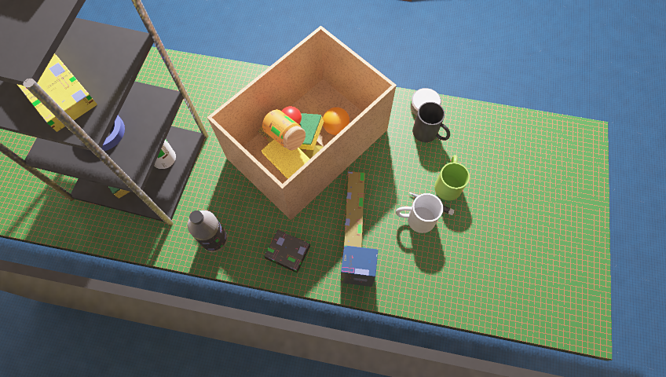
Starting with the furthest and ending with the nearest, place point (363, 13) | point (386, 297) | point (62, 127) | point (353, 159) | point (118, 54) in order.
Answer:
point (363, 13) → point (353, 159) → point (386, 297) → point (118, 54) → point (62, 127)

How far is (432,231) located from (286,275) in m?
0.395

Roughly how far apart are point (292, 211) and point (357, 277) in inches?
9.61

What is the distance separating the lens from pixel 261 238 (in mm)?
1255

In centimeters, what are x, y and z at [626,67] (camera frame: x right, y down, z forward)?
(147.8, -60.8, 243.1)

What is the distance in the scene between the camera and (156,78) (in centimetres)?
144.7

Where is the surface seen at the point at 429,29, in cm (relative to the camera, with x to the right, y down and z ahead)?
(50.5, -83.4, 253.1)

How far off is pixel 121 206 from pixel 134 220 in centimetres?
5.0

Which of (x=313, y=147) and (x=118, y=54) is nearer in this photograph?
(x=118, y=54)

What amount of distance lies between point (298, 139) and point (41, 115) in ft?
1.735

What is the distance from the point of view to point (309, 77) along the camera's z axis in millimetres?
1367

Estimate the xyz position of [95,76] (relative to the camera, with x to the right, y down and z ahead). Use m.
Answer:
(-0.461, -0.217, 0.937)

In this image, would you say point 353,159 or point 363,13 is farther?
point 363,13

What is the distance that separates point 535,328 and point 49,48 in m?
1.150

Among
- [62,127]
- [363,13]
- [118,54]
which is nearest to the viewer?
[62,127]

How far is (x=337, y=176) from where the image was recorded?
131.7 cm

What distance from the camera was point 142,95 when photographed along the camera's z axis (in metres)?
1.164

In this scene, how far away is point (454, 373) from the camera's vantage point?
3.550 feet

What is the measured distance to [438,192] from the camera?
4.212 ft

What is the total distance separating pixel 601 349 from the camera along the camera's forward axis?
1145 mm

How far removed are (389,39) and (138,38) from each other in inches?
68.80

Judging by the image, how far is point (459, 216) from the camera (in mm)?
1275
